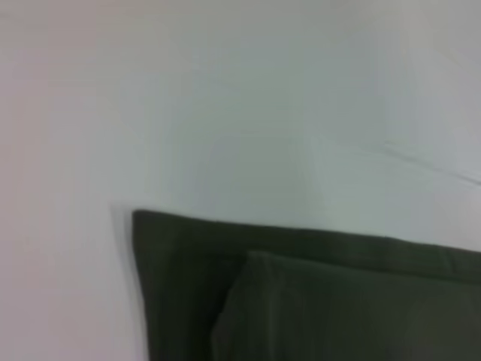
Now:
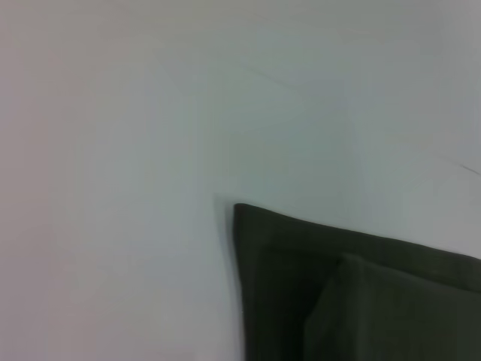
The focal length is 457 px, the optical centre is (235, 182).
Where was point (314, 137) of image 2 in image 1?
[223, 134]
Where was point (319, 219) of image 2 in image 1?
[230, 217]
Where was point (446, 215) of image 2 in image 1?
[365, 200]
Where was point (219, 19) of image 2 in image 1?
[112, 20]
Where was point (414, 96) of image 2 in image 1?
[328, 85]
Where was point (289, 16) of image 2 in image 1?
[192, 12]
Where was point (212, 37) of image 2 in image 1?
[104, 38]
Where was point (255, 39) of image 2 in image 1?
[154, 38]
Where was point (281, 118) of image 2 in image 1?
[186, 117]
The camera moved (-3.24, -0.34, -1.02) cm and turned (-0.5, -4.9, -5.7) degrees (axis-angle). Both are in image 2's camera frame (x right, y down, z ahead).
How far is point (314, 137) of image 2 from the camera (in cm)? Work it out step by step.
Match in image 1: (223, 134)
Lens distortion: small
With the camera's turn undone = (223, 134) rotated by (0.5, 4.9, 5.7) degrees = (267, 131)
Disparity in x = 267 − 314 = -47 px
Pixels from centre = 267 − 235 = 32 px
Depth = (focal length × move right − pixels from centre × move ahead) / disparity = (457 × (-3.24) − 32 × (-1.02)) / (-47) = (-1480.68 − (-32.64)) / (-47) = -1448.04 / (-47) = 30.8 cm
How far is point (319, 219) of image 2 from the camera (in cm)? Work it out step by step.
Match in image 1: (230, 217)
Lens distortion: small
With the camera's turn undone = (230, 217) rotated by (0.5, 4.9, 5.7) degrees = (266, 214)
Disparity in x = 266 − 319 = -53 px
Pixels from centre = 266 − 235 = 31 px
Depth = (focal length × move right − pixels from centre × move ahead) / disparity = (457 × (-3.24) − 31 × (-1.02)) / (-53) = (-1480.68 − (-31.62)) / (-53) = -1449.06 / (-53) = 27.3 cm
